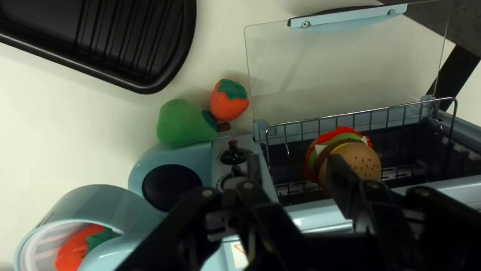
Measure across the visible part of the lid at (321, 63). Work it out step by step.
Physical size ≈ 27.6 cm
Endpoints: (249, 75), (443, 45)
Size in pixels = √((443 − 249)² + (75 − 45)²) = 196 px
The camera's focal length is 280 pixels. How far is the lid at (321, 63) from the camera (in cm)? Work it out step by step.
Depth = focal length × physical size ÷ size in pixels = 280 × 27.6 ÷ 196 = 39.4 cm
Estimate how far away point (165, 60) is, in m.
0.36
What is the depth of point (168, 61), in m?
0.35
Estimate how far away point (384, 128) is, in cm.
40.1
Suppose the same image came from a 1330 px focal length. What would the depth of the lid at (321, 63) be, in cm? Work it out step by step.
Depth = focal length × physical size ÷ size in pixels = 1330 × 27.6 ÷ 196 = 187.3 cm
